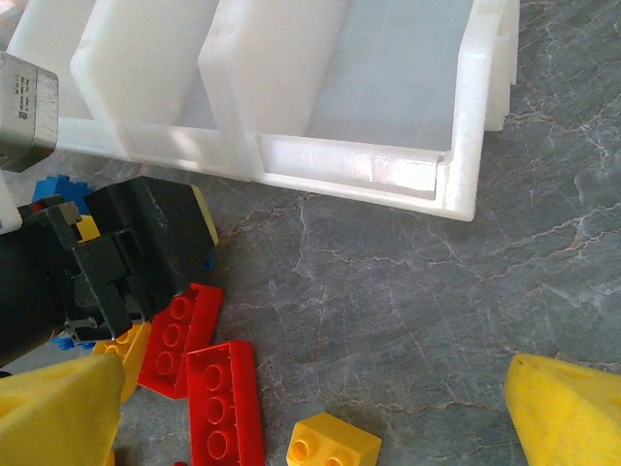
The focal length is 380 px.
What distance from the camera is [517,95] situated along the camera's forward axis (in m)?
0.186

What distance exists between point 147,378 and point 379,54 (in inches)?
9.29

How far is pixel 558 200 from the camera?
16.6 centimetres

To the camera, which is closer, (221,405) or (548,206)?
(548,206)

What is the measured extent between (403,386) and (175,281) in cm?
11.9

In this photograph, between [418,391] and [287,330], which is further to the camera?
[287,330]

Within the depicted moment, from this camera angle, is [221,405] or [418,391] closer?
[418,391]

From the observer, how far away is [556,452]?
76 mm

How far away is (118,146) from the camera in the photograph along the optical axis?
26.3 cm

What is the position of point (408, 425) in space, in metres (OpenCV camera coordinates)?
(0.042, 0.088, 0.170)

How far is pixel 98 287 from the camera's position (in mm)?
153

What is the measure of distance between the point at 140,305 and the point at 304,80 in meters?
0.152

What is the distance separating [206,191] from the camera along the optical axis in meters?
0.268

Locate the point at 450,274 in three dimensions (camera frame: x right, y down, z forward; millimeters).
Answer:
(64, 21, 179)

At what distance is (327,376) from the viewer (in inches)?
7.60

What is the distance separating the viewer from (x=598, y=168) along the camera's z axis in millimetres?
162

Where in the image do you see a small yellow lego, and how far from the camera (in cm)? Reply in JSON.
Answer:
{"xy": [335, 442], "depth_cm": 15.6}

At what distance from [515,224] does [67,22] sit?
0.381 m
